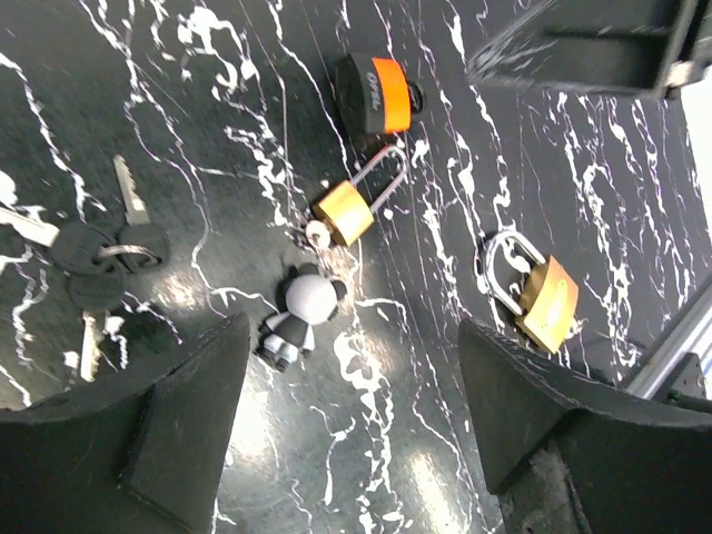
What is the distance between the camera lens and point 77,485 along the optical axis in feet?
0.20

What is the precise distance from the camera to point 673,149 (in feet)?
1.72

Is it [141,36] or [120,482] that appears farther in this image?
[141,36]

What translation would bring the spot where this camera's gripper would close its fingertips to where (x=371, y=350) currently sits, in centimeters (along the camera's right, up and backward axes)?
(1.0, -3.1, -12.2)

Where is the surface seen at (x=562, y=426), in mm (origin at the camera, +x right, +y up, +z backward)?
(36, -27, -75)

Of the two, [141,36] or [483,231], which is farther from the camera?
[483,231]

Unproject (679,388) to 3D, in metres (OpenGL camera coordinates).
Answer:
(0.369, -0.135, -0.492)

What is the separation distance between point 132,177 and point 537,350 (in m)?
0.33

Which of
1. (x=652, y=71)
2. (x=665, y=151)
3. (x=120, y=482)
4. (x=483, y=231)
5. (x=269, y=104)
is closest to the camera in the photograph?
(x=120, y=482)

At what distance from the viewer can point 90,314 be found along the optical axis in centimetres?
18.9

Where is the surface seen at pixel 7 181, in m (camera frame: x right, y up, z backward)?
(-0.143, 0.036, -0.175)

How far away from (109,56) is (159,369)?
0.569 ft

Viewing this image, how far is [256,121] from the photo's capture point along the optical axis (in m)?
0.23

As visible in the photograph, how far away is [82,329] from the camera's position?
18.8 cm

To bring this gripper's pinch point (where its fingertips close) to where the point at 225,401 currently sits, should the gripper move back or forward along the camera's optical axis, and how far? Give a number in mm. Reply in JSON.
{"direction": "back", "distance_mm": 26}

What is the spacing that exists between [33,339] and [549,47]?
0.25m

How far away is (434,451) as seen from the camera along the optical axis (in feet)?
0.98

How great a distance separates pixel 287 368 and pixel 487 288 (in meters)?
0.17

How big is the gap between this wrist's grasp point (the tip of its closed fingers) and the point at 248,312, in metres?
0.10

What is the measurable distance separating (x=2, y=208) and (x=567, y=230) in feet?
1.32

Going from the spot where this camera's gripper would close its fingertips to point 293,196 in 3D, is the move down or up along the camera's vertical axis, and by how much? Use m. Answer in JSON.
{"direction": "up", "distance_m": 0.061}

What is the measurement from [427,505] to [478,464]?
5.4cm

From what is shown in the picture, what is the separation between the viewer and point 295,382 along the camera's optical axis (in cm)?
24.2

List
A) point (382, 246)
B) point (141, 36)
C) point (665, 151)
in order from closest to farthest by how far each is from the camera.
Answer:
point (141, 36) < point (382, 246) < point (665, 151)

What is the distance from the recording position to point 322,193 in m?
0.26

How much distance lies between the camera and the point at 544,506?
8.2cm
